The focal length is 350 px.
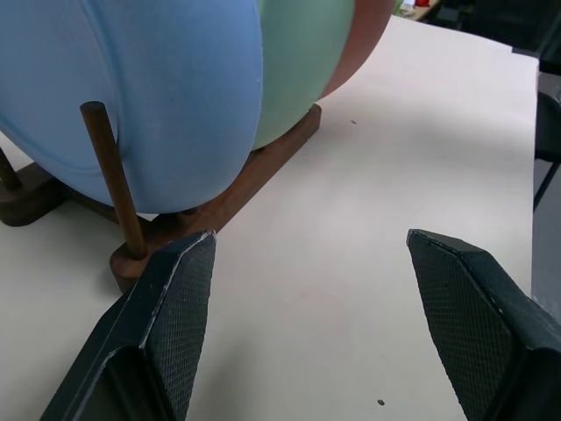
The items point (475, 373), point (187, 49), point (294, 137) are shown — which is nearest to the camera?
point (475, 373)

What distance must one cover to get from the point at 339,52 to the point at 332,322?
0.474 feet

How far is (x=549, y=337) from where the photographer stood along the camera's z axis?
0.185 feet

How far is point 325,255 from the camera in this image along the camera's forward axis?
202 mm

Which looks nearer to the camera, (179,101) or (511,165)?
(179,101)

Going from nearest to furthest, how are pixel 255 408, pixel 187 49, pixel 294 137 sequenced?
pixel 187 49
pixel 255 408
pixel 294 137

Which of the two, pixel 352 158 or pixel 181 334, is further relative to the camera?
pixel 352 158

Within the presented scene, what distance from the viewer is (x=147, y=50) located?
0.103m

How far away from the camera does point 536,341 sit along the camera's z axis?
0.056 metres

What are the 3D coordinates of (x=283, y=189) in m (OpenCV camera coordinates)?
(0.002, -0.015, 0.244)

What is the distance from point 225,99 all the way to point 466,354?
0.100 m

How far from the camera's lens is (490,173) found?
279 mm

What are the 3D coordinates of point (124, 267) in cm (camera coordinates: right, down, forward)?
(-7.8, 2.8, 17.2)

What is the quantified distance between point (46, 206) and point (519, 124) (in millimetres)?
417

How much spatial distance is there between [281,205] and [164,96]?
0.424 ft

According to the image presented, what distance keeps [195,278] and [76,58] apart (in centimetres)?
9.1

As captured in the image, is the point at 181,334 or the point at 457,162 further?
the point at 457,162

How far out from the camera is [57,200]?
21.5 centimetres

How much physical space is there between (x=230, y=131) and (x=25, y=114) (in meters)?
0.108

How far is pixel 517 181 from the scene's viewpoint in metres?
0.274

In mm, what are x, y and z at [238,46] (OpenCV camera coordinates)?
(-13, -52, 109)

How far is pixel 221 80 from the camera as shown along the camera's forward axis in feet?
0.369

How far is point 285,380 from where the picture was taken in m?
0.147
